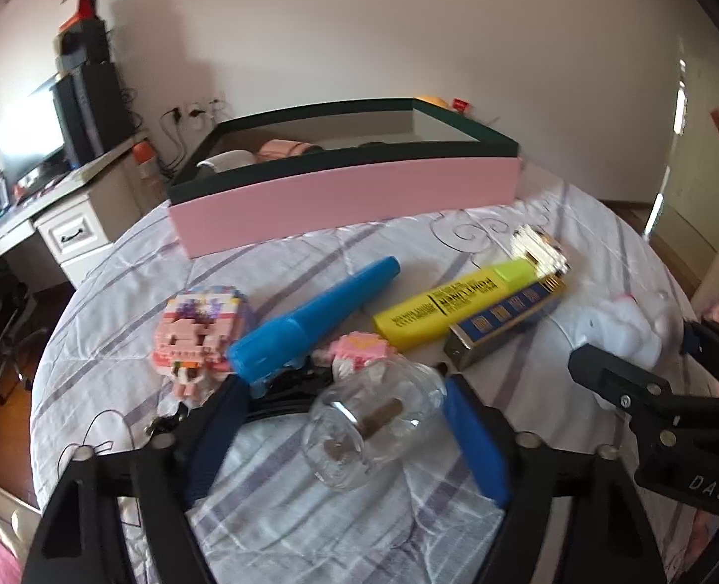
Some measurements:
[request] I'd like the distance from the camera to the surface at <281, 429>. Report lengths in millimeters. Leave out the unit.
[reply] 111
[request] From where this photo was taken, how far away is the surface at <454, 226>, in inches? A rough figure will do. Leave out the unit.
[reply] 9
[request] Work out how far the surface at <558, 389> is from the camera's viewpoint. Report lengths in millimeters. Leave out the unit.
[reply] 116
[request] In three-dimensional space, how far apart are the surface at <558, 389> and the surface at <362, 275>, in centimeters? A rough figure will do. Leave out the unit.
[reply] 11
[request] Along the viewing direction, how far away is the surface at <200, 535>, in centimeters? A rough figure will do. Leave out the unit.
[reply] 7
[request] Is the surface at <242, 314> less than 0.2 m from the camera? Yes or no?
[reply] Yes
